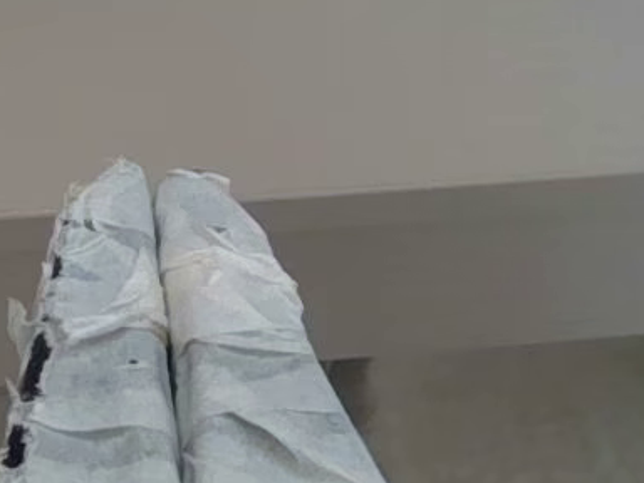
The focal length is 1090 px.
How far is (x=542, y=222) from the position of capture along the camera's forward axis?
35.7cm

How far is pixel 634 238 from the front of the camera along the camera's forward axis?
0.374 meters

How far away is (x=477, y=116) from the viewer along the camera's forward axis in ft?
1.171

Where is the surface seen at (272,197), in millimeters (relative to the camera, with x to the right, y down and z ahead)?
(-15, -13, 321)

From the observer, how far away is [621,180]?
0.352 metres

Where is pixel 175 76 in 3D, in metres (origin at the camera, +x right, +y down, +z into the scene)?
(-0.047, -0.053, 0.349)

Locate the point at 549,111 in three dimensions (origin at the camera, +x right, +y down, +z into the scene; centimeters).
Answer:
(6.7, -4.0, 36.3)

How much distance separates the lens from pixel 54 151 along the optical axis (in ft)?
1.052

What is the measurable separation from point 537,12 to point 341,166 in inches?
4.12

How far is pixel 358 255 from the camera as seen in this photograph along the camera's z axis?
347 mm

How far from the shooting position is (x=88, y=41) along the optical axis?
355 millimetres

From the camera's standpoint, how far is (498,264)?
0.368 metres

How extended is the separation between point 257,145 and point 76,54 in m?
0.069

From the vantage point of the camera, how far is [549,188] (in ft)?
1.136
